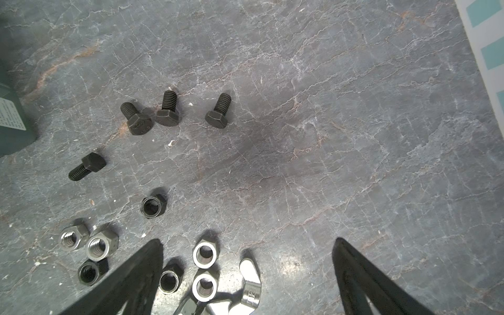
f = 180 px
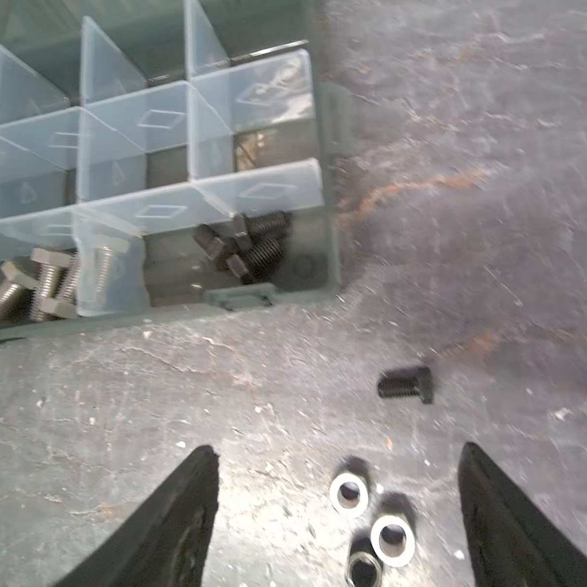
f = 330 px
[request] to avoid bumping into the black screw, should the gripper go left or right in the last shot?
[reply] Left.
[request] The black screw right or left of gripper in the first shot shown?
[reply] Left.
